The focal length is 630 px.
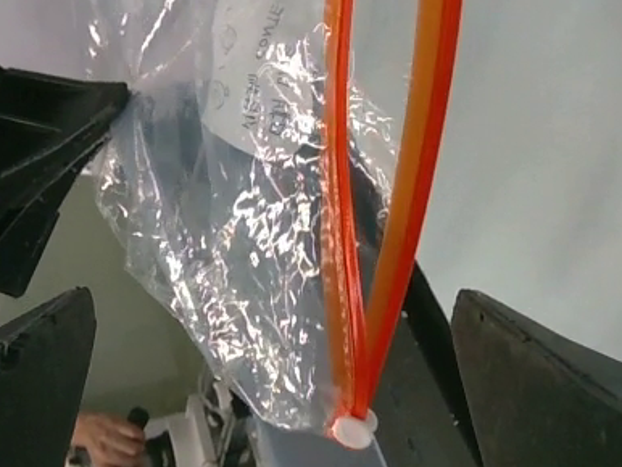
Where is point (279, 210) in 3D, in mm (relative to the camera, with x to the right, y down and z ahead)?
(-11, -8, 220)

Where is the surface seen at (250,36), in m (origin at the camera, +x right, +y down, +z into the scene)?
(-0.021, -0.068, 0.214)

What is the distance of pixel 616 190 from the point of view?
25.9cm

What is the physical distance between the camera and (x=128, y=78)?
27.2cm

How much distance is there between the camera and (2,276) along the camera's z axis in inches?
12.00

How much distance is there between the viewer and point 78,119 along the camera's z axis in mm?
279

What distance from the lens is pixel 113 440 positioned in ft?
3.132

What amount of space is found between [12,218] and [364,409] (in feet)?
0.615

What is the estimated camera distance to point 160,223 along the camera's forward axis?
0.269 metres

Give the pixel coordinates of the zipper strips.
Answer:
(429, 74)

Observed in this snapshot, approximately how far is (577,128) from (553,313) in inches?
3.51

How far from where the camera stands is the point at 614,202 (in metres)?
0.261

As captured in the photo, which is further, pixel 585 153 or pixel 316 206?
pixel 585 153

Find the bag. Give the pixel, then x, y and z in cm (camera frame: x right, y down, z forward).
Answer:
(226, 107), at (-3.0, -4.5, 22.4)

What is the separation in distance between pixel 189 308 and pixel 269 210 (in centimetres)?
6.5

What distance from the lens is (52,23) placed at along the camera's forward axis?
0.754m

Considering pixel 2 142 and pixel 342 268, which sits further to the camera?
pixel 2 142

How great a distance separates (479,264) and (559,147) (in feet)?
0.301

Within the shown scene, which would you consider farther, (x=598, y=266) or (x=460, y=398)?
(x=460, y=398)
